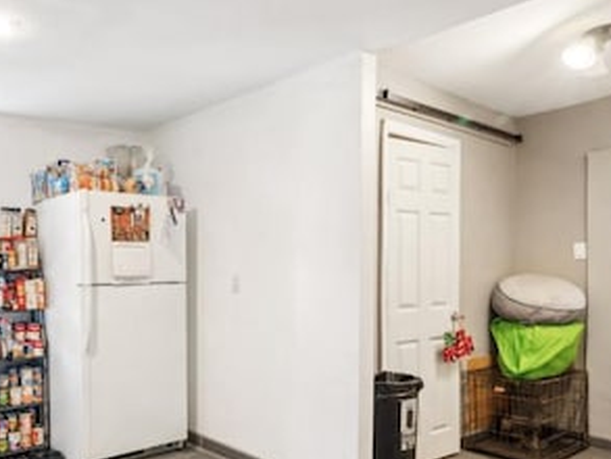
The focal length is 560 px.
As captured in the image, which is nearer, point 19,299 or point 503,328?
point 19,299

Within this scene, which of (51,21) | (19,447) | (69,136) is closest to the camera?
(51,21)

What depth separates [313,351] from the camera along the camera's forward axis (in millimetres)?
3114

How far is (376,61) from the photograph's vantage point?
3277mm

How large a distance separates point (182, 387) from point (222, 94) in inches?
76.1

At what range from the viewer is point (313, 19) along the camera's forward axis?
2.60m

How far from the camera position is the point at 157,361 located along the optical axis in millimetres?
3498

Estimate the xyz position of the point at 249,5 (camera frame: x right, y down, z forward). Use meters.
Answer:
(-0.26, -0.92, 2.39)

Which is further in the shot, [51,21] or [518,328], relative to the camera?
[518,328]

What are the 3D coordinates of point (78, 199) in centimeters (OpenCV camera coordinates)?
(-138, -19, 320)

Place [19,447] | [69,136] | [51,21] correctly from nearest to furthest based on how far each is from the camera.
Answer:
[51,21]
[19,447]
[69,136]

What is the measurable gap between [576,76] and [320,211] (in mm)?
1919

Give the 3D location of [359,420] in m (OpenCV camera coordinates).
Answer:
(0.25, 0.98, 2.91)

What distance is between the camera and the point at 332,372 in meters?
3.02

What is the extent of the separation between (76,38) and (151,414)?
2.29 m

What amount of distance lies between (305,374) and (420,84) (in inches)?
79.0

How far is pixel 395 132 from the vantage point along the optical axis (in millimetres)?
3647

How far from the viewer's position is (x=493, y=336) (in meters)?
4.42

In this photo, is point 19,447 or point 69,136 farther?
point 69,136

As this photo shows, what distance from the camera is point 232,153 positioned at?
363 centimetres

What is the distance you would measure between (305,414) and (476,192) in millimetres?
2173

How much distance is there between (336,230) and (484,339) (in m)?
1.93

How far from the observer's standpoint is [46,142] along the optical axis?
12.4 ft
